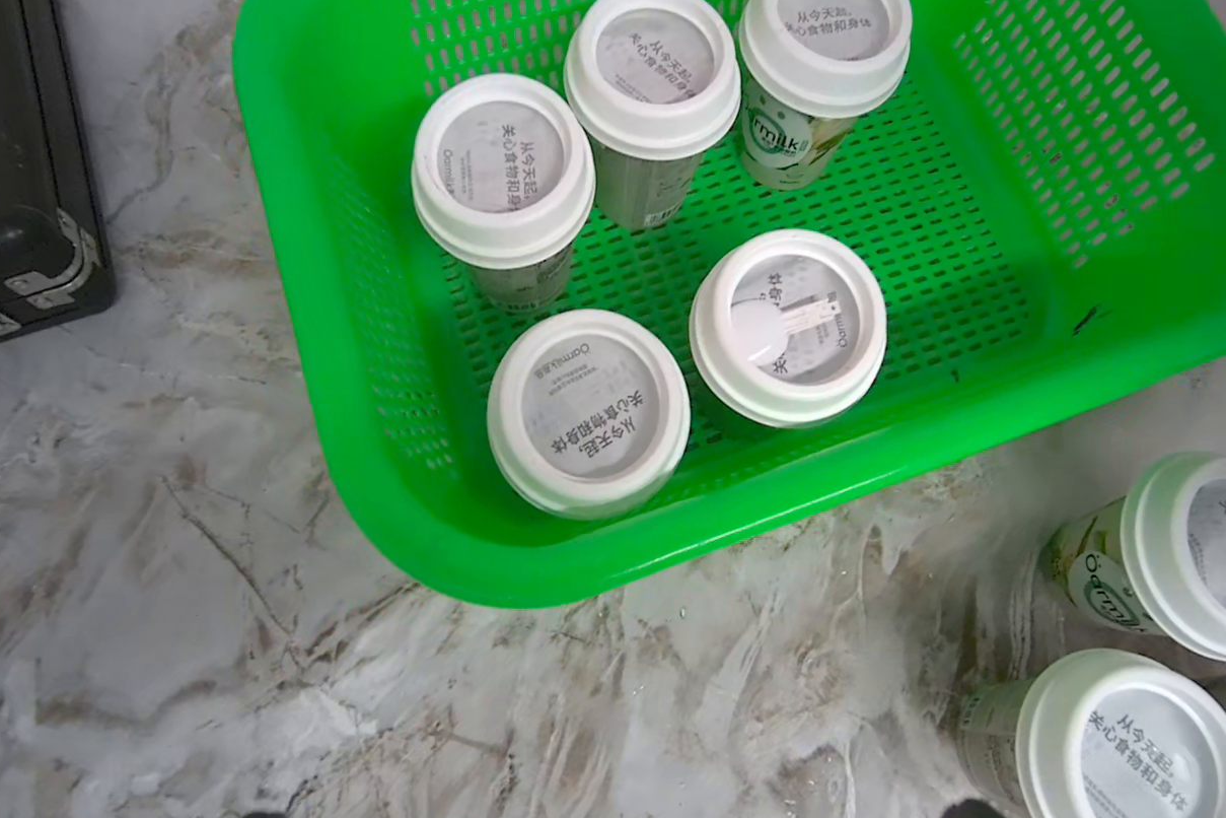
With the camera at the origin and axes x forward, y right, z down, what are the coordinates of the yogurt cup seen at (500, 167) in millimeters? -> (253, -42, -97)
